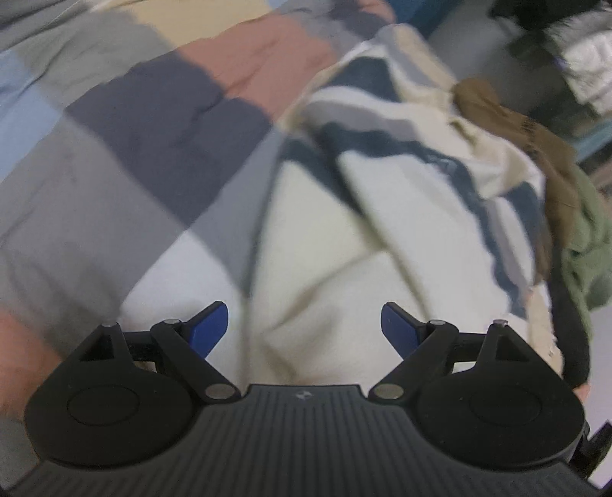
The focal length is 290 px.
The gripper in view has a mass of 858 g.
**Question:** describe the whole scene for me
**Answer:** A wrist camera looks down at a cream garment with dark blue and grey stripes, spread on fabric with large grey, white, blue and salmon blocks. Brown, green and white cloth items are bunched along the right side. The black gripper is open at the bottom of the view and isn't holding anything.

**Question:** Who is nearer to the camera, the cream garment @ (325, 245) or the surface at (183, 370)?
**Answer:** surface at (183, 370)

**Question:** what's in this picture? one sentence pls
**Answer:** A cream garment with dark and grey stripes lies on patchwork-patterned fabric, with a black gripper in the foreground.

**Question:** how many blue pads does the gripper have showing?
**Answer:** There are two blue pads showing.

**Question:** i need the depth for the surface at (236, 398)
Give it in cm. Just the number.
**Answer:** 5.8

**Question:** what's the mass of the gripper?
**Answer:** The gripper's mass is 858 g.

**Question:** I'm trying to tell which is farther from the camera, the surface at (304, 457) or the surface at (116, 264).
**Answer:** surface at (116, 264)

